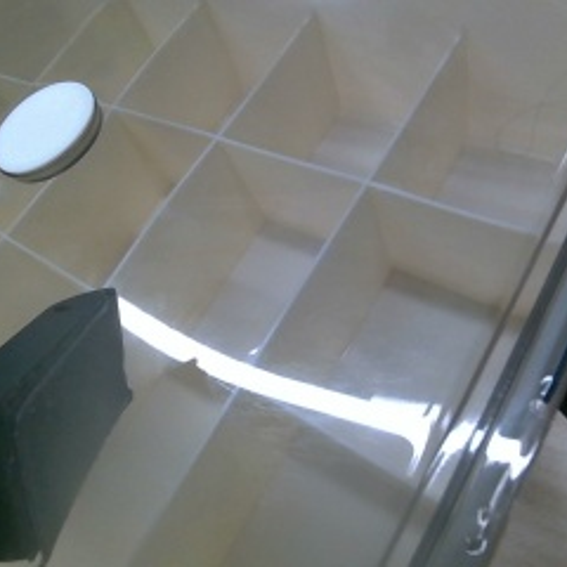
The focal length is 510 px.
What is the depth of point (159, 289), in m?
0.17
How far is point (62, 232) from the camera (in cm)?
19.3
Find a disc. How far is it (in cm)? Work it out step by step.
Location: (43, 128)
Edges: (6, 173), (90, 90)
Apparent span = sqrt((90 - 6)^2 + (173 - 90)^2) = 118 px
Actual span: about 3.3 cm
Depth = focal length * actual span / apparent span = 510 * 3.3 / 118 = 14.3 cm
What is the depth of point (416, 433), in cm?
15.1
